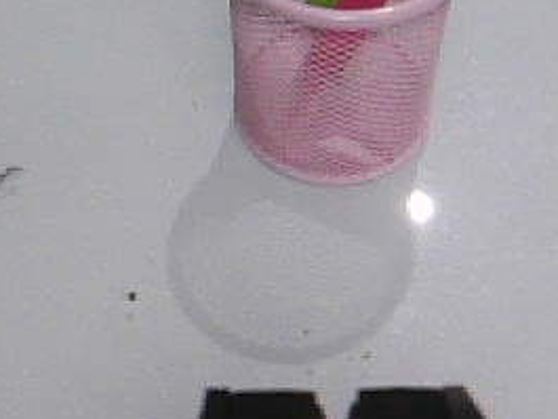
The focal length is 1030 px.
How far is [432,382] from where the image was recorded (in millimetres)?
365

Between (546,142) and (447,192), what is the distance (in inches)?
1.94

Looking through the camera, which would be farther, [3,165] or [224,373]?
[3,165]

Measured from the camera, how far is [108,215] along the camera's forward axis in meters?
0.400

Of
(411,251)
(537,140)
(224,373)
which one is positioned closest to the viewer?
(224,373)

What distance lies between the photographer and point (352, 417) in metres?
0.111

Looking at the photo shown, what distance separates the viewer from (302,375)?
1.196 feet

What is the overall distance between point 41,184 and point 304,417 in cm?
31.4

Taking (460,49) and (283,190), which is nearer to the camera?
(283,190)

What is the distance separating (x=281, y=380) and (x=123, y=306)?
0.064m

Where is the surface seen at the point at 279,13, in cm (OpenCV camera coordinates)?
(0.0, -6.2, 32.7)

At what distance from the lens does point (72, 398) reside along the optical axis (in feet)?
1.183

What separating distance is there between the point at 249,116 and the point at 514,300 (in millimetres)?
122

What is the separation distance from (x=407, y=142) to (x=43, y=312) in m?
0.151

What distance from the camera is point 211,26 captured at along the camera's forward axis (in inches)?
17.77

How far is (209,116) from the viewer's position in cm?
42.5

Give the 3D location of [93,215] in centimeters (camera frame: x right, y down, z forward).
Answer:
(-7.1, 0.2, 40.0)

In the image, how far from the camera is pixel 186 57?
0.442m

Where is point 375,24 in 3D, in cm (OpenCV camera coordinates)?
(3.0, -5.8, 32.3)

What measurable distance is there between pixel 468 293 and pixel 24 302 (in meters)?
0.162

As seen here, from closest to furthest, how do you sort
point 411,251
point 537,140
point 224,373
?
point 224,373 < point 411,251 < point 537,140

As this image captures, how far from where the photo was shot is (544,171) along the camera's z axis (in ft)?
1.347
